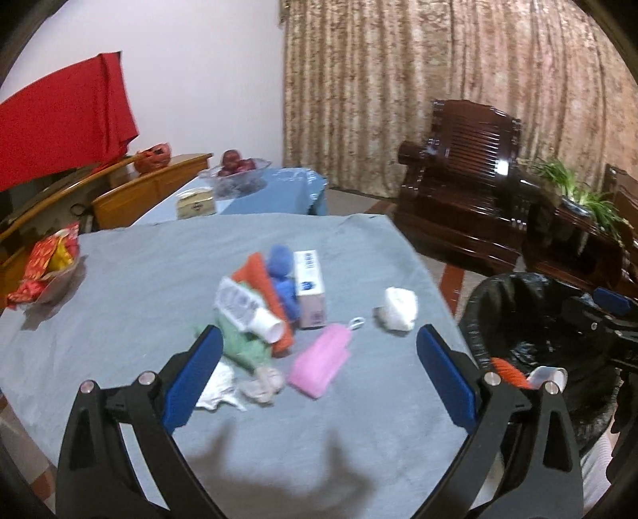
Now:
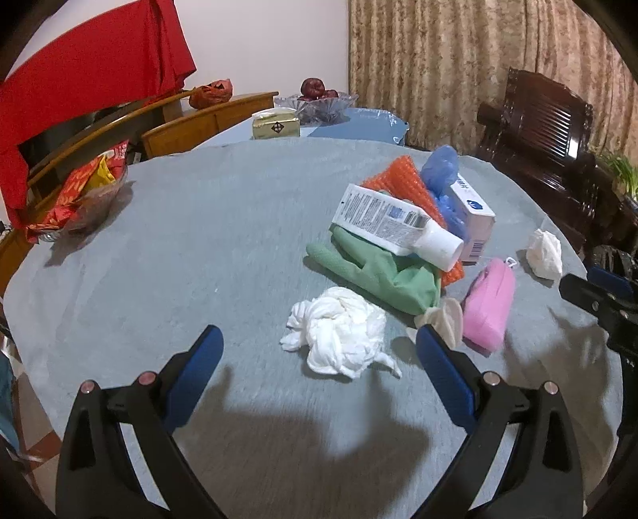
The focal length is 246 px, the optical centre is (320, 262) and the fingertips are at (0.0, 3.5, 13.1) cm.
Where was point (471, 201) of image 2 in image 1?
[306, 282]
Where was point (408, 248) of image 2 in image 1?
[246, 327]
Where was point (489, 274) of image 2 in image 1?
[320, 338]
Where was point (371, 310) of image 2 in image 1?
[219, 369]
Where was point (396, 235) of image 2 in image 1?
[243, 318]
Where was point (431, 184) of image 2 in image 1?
[274, 274]
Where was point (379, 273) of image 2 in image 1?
[230, 345]
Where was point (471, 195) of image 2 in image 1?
[310, 275]
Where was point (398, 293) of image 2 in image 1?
[240, 358]
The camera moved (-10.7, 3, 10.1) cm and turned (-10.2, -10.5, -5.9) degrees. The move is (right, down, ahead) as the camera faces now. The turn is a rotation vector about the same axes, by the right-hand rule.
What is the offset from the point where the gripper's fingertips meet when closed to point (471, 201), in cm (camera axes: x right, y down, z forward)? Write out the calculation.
Match in image 1: (306, 282)
Lens distortion: too large to triangulate
Estimated depth ≈ 19.8 cm
Right of the camera ≈ 14.5 cm
Down from the camera ≈ -5.8 cm
From the fingertips = (right, down, depth) − fingertips = (14.5, -5.8, 19.8) − (0.0, 3.5, 13.1) = (14.5, -9.3, 6.7) cm
Is that point where the fingertips would close? no
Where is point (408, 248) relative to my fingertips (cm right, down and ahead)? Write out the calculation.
Match in image 1: (246, 327)
Lens distortion: too large to triangulate
Estimated depth ≈ 18.4 cm
Right of the camera ≈ 6.9 cm
Down from the camera ≈ -1.1 cm
From the fingertips = (right, down, depth) − fingertips = (6.9, -1.1, 18.4) − (0.0, 3.5, 13.1) = (6.9, -4.6, 5.3) cm
Is that point where the fingertips would close? no
